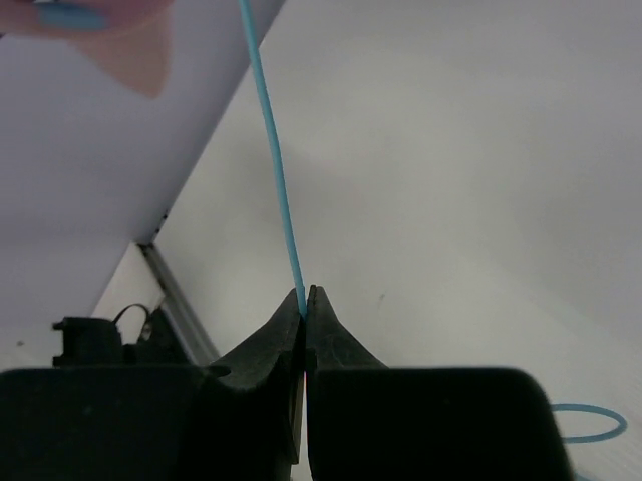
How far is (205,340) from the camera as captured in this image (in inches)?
20.12

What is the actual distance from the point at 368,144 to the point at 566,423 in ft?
0.959

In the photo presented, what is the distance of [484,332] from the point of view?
11.39 inches

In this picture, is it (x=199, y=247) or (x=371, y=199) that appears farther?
(x=199, y=247)

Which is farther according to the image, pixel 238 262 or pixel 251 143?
pixel 251 143

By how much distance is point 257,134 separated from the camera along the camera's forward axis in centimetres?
55.7

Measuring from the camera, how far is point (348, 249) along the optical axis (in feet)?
1.295

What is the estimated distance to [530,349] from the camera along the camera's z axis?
266 mm

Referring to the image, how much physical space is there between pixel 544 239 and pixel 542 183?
0.043 metres

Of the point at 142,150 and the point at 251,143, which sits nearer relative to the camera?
the point at 251,143

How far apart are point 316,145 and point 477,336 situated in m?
0.282

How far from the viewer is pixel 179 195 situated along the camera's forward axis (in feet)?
2.180

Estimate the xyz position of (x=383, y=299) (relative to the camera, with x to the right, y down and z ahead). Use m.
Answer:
(0.054, 0.050, 0.353)

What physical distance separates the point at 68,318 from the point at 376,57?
0.458 m

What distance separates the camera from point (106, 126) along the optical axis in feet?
2.001

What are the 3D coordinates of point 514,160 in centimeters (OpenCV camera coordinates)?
(14.9, -6.5, 30.8)

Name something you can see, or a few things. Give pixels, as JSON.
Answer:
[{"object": "cable", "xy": [279, 191]}]

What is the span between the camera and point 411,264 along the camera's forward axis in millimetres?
344
